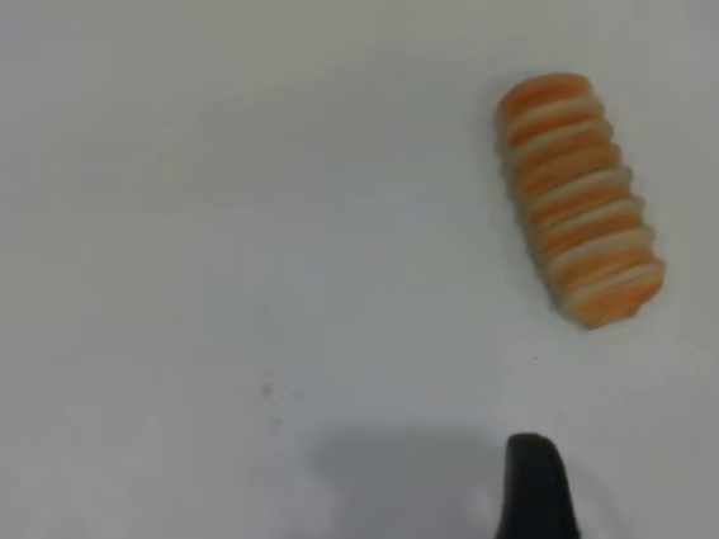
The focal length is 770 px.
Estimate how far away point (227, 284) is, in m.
0.465
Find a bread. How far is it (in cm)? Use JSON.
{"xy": [590, 237], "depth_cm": 42.2}
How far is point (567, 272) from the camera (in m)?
0.425
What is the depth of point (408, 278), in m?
0.463
